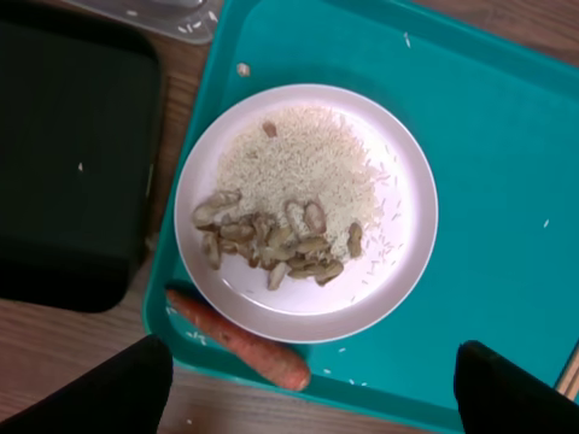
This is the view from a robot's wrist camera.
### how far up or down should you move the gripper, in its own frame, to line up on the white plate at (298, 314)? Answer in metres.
down: 0.131

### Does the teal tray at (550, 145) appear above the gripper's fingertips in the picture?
yes

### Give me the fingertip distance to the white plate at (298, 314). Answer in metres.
0.218

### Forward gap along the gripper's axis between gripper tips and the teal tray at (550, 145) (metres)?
0.225

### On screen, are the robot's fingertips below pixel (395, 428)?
no

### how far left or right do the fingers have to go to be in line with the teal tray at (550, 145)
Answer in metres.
right: 0.183

